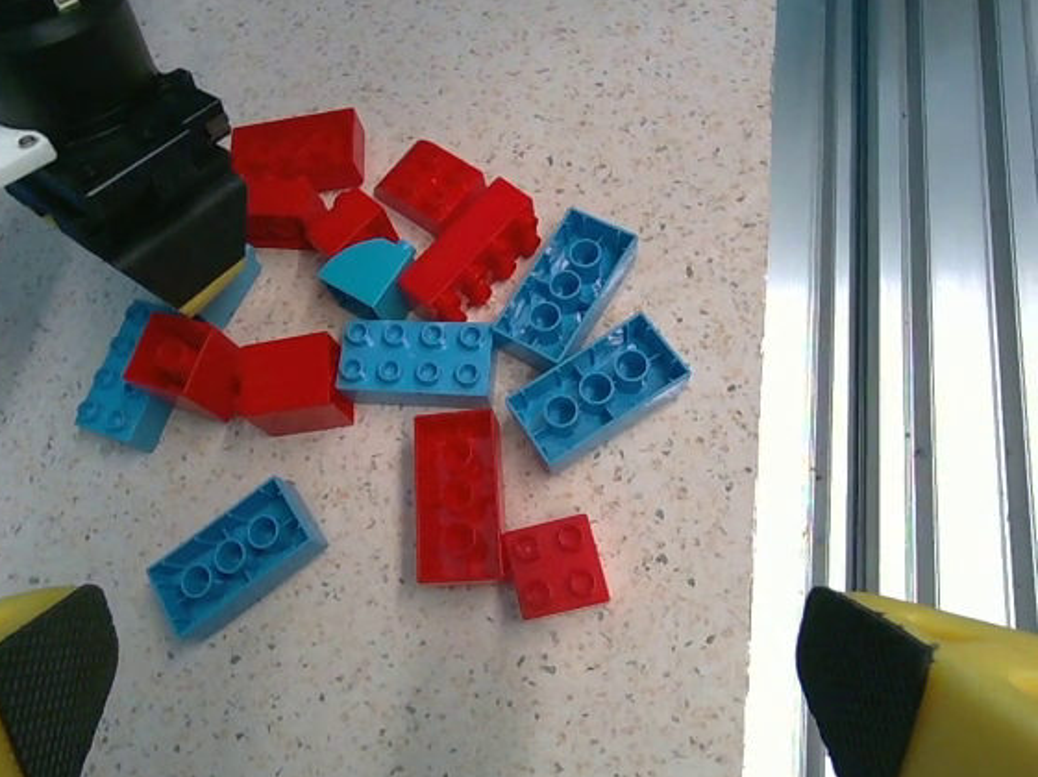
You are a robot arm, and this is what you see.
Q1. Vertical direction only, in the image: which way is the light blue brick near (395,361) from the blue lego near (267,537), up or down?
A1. up

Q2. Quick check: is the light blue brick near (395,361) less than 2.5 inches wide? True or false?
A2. True.

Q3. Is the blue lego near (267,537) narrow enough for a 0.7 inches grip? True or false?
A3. False.

